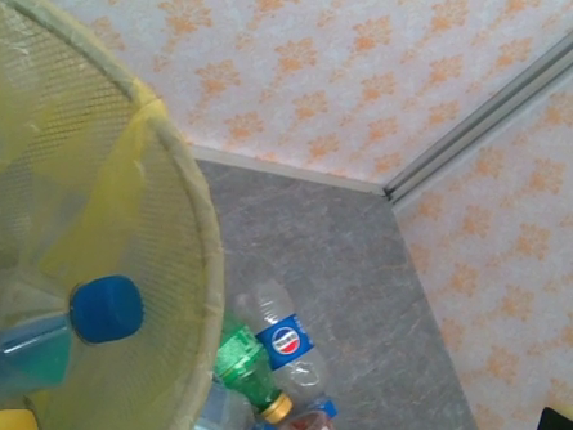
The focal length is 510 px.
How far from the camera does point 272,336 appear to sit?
0.506 metres

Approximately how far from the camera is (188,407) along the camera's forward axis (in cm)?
16.6

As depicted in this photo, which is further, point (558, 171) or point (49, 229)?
point (558, 171)

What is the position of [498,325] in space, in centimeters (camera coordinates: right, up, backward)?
(31.9, -16.6, -75.4)

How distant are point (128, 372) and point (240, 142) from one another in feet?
1.706

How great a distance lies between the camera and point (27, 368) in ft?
0.755

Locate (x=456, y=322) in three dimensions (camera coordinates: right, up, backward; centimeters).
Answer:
(27.4, -17.4, -81.1)

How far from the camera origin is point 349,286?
27.27 inches

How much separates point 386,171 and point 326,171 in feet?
0.396

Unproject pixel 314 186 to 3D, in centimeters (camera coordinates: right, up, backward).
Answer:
(4.3, 4.3, -77.2)

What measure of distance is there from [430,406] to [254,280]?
0.964ft

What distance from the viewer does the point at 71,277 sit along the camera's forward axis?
0.905ft

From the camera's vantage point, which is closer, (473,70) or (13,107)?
(13,107)

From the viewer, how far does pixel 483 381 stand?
0.762 metres

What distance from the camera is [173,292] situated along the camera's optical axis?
0.222m

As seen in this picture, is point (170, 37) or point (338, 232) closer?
point (170, 37)

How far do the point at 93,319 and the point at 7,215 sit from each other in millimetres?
114

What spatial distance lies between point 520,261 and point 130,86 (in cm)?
66.8

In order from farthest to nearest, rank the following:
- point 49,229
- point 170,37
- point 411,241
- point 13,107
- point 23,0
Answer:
point 411,241, point 170,37, point 49,229, point 13,107, point 23,0

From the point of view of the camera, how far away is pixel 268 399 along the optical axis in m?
0.471

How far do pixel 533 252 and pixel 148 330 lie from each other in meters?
0.650

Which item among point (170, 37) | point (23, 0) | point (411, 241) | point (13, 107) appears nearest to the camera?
point (23, 0)

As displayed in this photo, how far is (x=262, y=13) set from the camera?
0.551 metres
